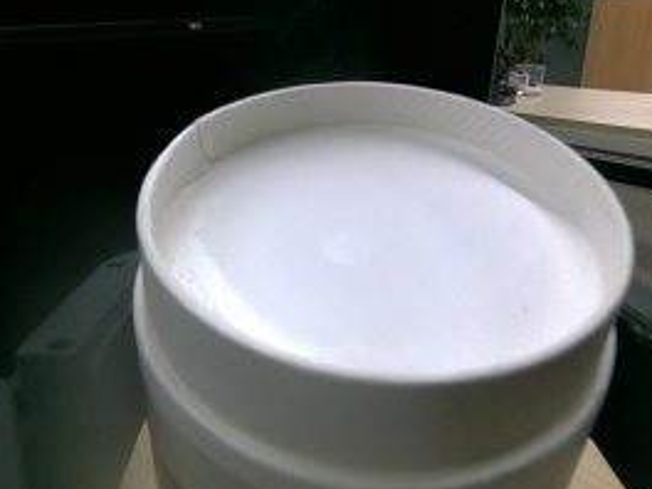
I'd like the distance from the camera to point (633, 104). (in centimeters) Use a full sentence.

In this image, the depth of point (633, 104) is roughly 163.2 centimeters.

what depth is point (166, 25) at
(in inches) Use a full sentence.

From the lens, point (166, 25) is about 47.6 inches away.

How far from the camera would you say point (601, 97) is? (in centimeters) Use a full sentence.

The estimated depth of point (601, 97) from the camera is 177.9 centimeters.

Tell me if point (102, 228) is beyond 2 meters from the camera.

No

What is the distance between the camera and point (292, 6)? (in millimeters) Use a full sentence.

In camera coordinates, point (292, 6) has a depth of 1380 millimeters.

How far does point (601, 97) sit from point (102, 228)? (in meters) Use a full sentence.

From point (102, 228) to point (601, 97) it is 1.581 meters.

